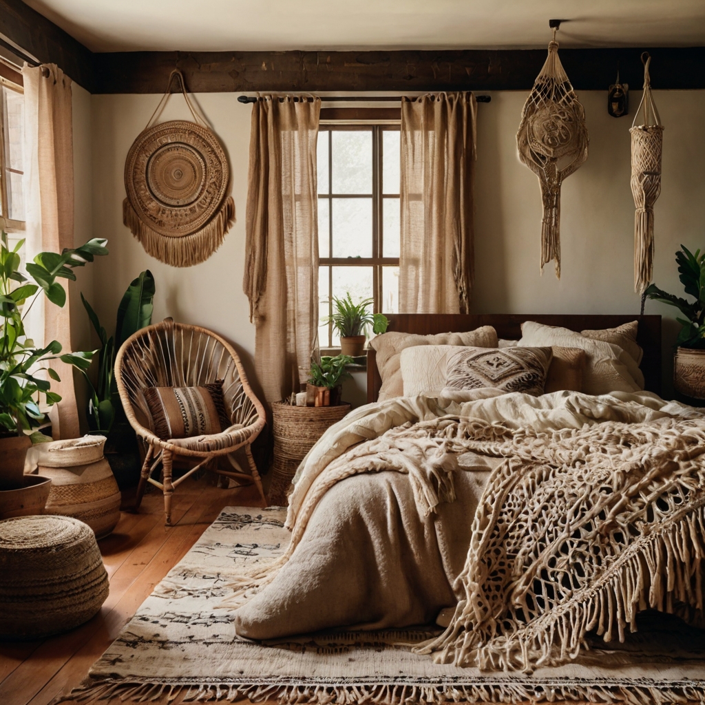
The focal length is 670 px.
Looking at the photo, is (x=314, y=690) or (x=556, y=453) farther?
(x=556, y=453)

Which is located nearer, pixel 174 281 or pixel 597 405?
pixel 597 405

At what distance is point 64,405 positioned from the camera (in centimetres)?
341

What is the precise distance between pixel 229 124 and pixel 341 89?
2.34 ft

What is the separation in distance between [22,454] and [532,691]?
208 centimetres

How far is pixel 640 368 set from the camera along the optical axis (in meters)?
3.81

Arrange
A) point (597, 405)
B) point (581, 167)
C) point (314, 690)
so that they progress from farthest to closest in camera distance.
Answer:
point (581, 167), point (597, 405), point (314, 690)

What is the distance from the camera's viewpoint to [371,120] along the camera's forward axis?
4.02 meters

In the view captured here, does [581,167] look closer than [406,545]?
No

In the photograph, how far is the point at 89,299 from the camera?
4.07m

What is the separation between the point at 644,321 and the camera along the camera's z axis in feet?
12.6

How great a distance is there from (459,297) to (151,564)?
227cm

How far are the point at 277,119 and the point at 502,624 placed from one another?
10.3 feet

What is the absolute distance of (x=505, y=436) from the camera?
7.68ft

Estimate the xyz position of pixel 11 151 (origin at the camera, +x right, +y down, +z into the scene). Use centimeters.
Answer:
(-172, -101, 337)

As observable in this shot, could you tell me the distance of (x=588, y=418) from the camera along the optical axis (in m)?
2.46

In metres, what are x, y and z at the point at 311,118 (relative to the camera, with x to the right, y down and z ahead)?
(-0.24, -1.39, 3.96)

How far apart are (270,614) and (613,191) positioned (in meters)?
3.27

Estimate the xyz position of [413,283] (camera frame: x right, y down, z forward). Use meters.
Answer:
(0.37, -0.41, 4.00)

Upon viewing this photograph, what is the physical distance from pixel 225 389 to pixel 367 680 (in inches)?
99.1

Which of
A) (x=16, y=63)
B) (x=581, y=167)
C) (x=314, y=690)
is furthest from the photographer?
(x=581, y=167)

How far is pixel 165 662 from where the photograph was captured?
6.07 feet

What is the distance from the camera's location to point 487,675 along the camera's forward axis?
5.84 feet
